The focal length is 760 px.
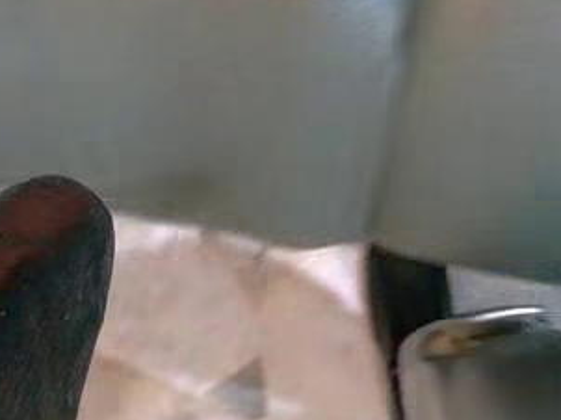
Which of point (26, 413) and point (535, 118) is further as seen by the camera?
point (535, 118)

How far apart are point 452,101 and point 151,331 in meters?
0.52

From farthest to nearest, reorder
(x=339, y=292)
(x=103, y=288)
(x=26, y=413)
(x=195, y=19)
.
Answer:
1. (x=339, y=292)
2. (x=195, y=19)
3. (x=103, y=288)
4. (x=26, y=413)

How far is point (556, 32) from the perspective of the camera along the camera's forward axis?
209 mm

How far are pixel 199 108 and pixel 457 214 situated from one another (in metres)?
0.09

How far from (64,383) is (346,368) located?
60.3cm

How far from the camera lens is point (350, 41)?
21.3 cm

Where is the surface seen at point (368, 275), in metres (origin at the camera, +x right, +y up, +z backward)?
(0.077, -0.058, -0.663)

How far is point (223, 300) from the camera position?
0.68 m

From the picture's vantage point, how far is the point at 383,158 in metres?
0.23

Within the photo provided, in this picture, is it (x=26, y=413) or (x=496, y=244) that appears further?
(x=496, y=244)

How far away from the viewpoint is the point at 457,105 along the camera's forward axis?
21.8cm

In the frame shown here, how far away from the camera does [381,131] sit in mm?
223

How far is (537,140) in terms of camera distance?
0.712ft

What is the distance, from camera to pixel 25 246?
0.08 meters

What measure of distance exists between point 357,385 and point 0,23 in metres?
0.52

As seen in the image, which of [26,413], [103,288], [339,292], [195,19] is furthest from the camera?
[339,292]

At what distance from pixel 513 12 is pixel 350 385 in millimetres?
506

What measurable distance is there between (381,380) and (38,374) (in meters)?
0.62

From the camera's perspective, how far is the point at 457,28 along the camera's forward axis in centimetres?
21.4

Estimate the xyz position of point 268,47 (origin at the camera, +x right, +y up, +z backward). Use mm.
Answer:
(-3, 46, -212)

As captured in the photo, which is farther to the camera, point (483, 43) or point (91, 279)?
point (483, 43)

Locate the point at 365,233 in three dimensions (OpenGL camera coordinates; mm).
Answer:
(28, -8, -247)
